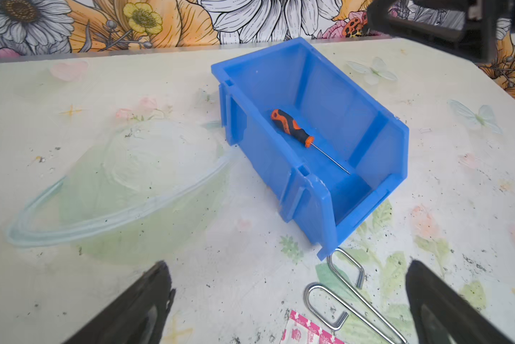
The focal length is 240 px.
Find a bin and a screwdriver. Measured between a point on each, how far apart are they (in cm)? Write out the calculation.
Bin: at (326, 97), depth ≈ 36.5 cm
Screwdriver: at (292, 127), depth ≈ 38.4 cm
Gap in the image plane ≈ 6.6 cm
Depth gap = 38.4 - 36.5 = 1.9 cm
Distance = √(gap in the image plane² + depth gap²) = √(6.6² + 1.9²) = 6.9 cm
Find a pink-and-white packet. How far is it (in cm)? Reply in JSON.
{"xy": [311, 341], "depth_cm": 24.4}
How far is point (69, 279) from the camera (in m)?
0.240
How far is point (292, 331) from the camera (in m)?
0.246
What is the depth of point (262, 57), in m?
0.329
